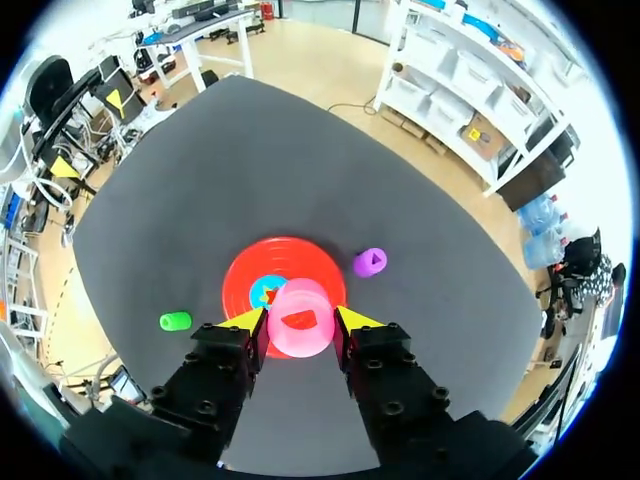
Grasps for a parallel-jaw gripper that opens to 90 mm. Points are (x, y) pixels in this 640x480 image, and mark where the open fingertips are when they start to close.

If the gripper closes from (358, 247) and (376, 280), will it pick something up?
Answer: Yes

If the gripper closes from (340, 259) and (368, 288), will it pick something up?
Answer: No

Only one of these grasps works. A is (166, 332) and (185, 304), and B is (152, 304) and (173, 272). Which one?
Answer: A

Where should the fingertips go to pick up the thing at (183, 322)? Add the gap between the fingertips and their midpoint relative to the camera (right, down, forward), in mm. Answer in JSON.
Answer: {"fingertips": [[174, 306], [181, 336]], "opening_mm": 46, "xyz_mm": [-190, 128, 247]}

